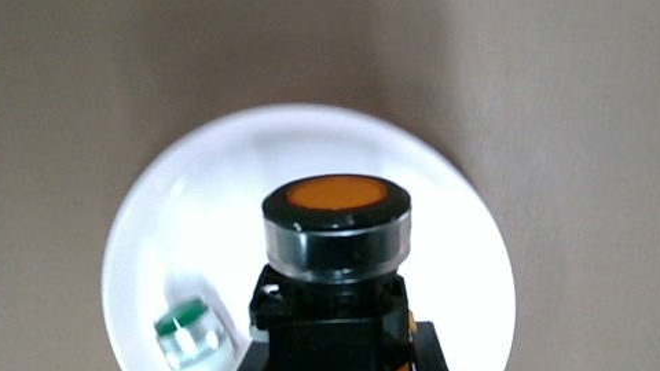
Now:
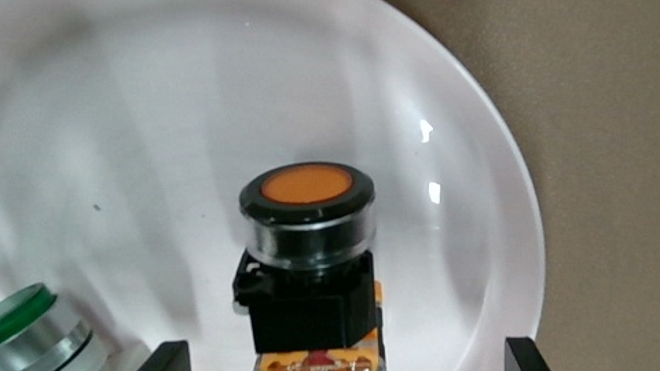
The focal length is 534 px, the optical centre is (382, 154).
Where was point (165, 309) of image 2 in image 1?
hidden
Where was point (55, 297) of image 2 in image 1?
[206, 306]
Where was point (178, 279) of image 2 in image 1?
hidden
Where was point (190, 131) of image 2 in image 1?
hidden
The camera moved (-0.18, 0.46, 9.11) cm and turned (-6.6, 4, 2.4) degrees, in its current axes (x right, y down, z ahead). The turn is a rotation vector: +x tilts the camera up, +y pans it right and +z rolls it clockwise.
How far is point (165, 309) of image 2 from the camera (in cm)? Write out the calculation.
In image 1: hidden, so can't triangulate
Depth ≈ 16.4 cm
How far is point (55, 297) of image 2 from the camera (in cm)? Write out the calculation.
In image 1: (206, 306)
Lens distortion: small
Corrected for the turn = (206, 306) rotated by (6.6, -4, -2.4) degrees = (174, 252)
Shift in x = 174 − 55 = 119 px
Pixels from centre = 174 − 382 = -208 px
Depth = (focal length × move right − pixels from centre × move ahead) ÷ shift = (534 × (-0.18) − (-208) × 9.11) ÷ 119 = (-96.12 − (-1894.88)) ÷ 119 = 1798.76 ÷ 119 = 15.1 cm
